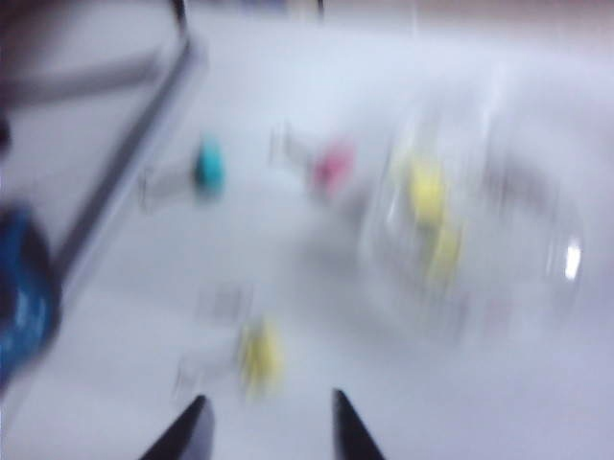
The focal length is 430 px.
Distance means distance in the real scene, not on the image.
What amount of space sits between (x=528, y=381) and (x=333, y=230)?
0.113 meters

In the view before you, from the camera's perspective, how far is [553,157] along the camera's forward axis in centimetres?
23.5

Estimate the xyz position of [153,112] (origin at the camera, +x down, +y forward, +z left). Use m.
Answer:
(-0.073, 0.269, 0.100)

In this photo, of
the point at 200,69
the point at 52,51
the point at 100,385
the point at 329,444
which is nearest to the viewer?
the point at 329,444

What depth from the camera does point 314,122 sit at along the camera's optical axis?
261 mm

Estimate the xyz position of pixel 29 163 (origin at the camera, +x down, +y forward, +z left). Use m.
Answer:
(-0.042, 0.272, 0.178)

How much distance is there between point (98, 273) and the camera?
0.235 m

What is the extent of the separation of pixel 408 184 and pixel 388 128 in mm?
42

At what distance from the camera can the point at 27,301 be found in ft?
0.644

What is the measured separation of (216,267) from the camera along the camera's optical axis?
229mm

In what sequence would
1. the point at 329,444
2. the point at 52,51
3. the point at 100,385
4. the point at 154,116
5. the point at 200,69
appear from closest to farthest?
the point at 329,444 → the point at 100,385 → the point at 154,116 → the point at 200,69 → the point at 52,51

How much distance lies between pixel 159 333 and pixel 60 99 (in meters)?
0.181

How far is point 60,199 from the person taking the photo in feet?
0.841

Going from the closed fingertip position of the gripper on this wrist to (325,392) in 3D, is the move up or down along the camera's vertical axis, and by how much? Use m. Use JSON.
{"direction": "down", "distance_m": 0.035}

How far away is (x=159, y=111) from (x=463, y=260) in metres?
0.198

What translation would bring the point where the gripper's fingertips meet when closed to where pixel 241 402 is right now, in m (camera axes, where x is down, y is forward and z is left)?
(0.040, 0.105, 0.025)

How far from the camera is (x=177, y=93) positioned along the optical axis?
275mm

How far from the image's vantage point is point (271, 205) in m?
0.240

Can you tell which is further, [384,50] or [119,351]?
[384,50]

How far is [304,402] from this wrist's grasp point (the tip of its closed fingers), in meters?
0.110

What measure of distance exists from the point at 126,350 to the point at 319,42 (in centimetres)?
21.9

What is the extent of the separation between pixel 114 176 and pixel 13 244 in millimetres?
62

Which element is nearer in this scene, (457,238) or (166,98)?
(457,238)

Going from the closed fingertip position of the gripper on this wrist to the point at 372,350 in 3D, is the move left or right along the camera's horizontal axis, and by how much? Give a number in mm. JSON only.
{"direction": "right", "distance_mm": 36}

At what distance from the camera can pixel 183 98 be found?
10.98 inches

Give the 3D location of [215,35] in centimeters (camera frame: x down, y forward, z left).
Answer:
(-13.5, 30.2, 6.9)

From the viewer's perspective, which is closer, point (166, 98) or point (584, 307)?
point (584, 307)
